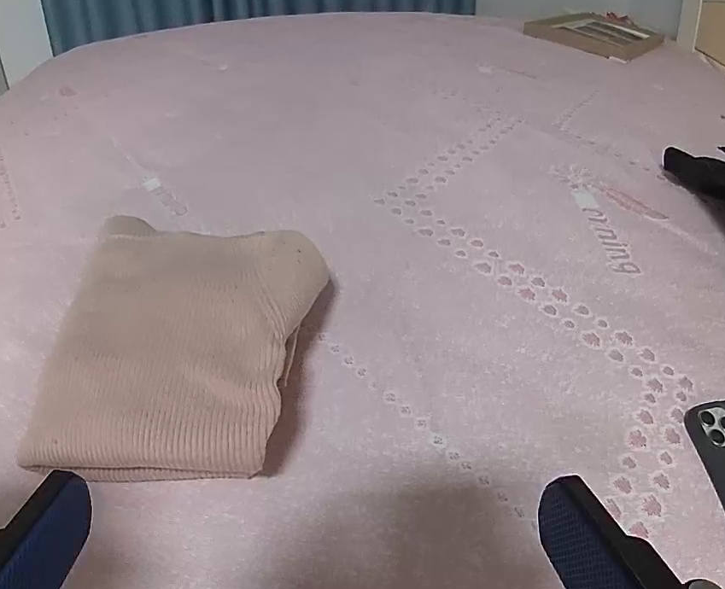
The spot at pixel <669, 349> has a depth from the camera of 42 cm.
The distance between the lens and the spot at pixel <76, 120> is 86 cm.
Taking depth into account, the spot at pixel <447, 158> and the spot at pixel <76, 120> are 69 cm apart.
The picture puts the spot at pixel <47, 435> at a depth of 31 cm.
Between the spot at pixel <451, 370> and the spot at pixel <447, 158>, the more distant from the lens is the spot at pixel <447, 158>.
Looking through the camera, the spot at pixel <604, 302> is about 47 cm away.
